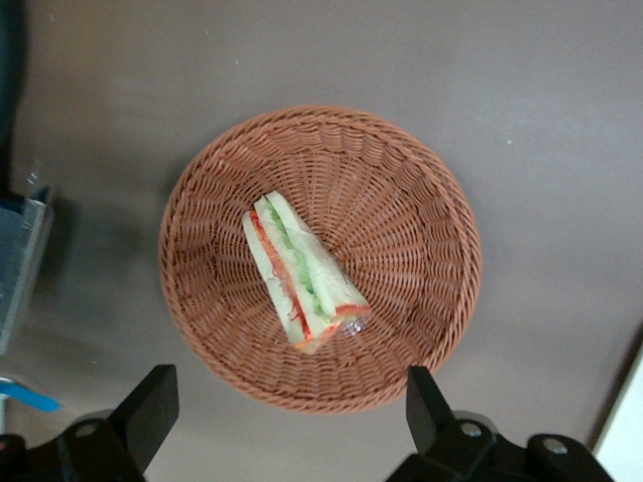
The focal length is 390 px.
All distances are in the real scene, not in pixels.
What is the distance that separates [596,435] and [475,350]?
0.17 meters

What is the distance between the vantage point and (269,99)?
1.217 ft

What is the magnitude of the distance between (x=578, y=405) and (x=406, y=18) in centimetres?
43.7

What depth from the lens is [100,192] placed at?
16.07 inches

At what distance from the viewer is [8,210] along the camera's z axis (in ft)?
1.13

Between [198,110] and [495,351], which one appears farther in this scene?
[495,351]

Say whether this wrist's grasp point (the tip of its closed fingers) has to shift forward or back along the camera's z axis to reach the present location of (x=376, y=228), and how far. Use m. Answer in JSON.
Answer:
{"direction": "forward", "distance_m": 0.213}

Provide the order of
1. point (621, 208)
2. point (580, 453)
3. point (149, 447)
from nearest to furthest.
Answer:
point (580, 453), point (149, 447), point (621, 208)

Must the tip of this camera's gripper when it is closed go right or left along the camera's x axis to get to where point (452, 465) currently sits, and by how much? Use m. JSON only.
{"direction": "right", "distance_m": 0.042}

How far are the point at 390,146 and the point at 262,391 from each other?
26.5 centimetres

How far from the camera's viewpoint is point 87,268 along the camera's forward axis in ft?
1.42

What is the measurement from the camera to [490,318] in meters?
0.41

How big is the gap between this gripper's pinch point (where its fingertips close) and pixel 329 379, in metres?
0.26

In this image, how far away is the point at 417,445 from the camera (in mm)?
129

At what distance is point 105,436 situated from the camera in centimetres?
10.3

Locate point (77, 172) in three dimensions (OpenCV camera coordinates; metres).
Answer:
(-0.257, -0.077, 0.405)

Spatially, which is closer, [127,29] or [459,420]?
[459,420]

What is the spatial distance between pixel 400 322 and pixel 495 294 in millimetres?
103

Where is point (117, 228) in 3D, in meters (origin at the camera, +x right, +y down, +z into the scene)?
(-0.223, -0.019, 0.417)

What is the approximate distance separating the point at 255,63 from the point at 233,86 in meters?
0.03

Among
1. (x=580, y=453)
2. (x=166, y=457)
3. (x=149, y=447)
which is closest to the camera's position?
(x=580, y=453)

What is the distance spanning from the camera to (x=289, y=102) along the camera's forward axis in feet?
1.21

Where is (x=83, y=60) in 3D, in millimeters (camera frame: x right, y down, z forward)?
(-234, -180, 376)

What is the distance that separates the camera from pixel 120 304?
0.44m

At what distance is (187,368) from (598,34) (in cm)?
52.6

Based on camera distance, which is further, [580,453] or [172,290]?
[172,290]

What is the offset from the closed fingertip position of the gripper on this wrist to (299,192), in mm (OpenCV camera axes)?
(-11, -104, 212)
